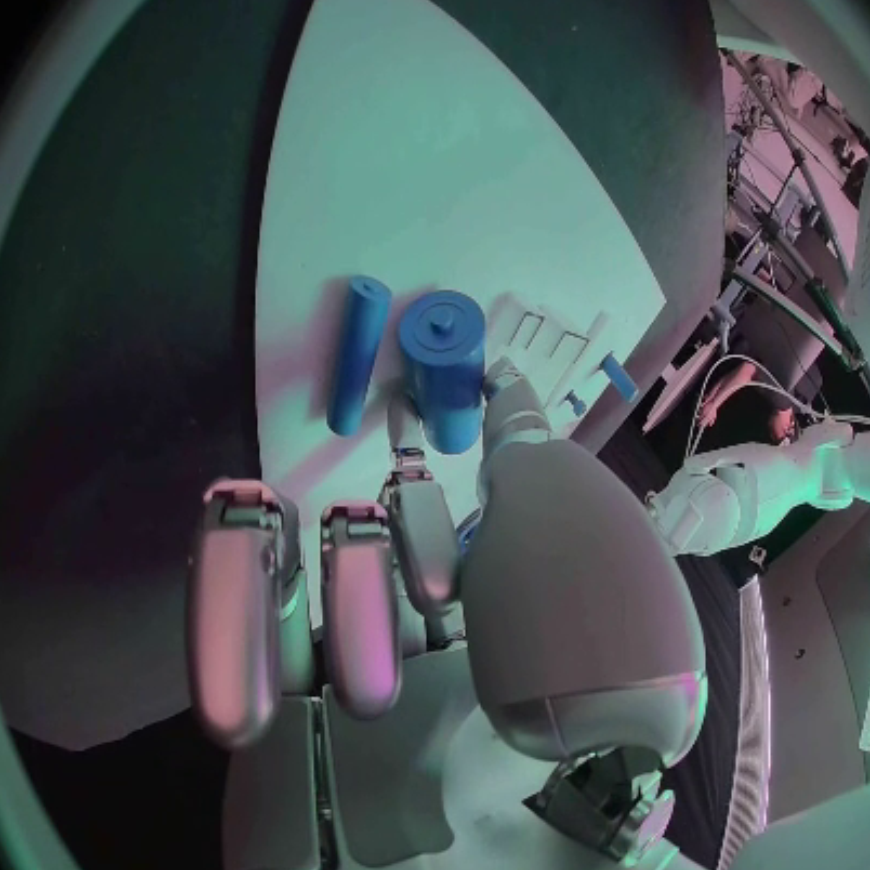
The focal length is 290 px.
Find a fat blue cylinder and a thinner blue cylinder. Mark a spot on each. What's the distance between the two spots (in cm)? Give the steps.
Fat blue cylinder: pixel (446, 364), depth: about 10.2 cm
Thinner blue cylinder: pixel (356, 351), depth: about 9.1 cm
Gap in the image plane: about 3.0 cm
Depth gap = 10.2 - 9.1 = 1.1 cm
Distance = sqrt(gap in the image plane^2 + depth gap^2) = sqrt(3.0^2 + 1.1^2) = 3.2 cm
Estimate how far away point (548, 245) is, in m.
0.129
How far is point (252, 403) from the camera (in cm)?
9.2
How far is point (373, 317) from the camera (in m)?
0.085
